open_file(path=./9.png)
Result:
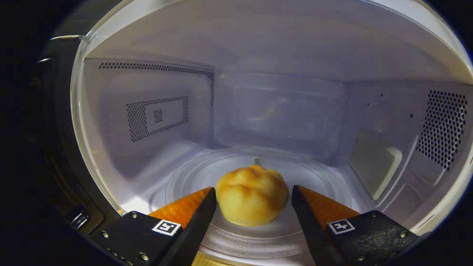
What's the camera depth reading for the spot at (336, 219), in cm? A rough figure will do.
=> Roughly 7 centimeters.
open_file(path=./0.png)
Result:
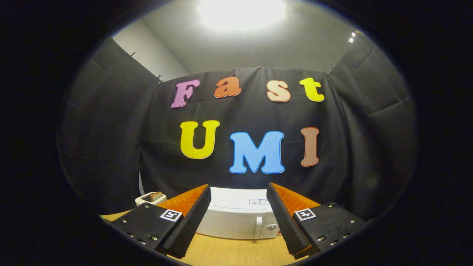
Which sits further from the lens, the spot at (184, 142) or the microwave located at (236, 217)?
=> The spot at (184, 142) is more distant.
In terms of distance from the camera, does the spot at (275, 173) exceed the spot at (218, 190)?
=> yes
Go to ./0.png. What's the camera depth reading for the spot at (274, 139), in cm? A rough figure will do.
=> It's 73 centimeters away.
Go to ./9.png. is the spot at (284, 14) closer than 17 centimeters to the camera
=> yes
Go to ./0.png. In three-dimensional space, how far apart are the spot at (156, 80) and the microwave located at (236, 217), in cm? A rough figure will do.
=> approx 158 centimeters
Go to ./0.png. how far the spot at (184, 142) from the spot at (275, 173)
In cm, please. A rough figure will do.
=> That's roughly 67 centimeters.
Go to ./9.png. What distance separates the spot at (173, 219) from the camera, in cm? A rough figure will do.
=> Somewhere near 9 centimeters.
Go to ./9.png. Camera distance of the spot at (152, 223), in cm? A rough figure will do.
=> Somewhere near 7 centimeters.
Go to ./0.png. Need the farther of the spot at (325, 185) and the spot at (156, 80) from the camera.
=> The farther one is the spot at (156, 80).
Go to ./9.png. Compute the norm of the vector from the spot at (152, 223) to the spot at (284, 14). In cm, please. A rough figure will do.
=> It's about 17 centimeters.
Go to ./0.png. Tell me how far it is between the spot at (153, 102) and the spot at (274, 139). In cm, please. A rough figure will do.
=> approx 119 centimeters
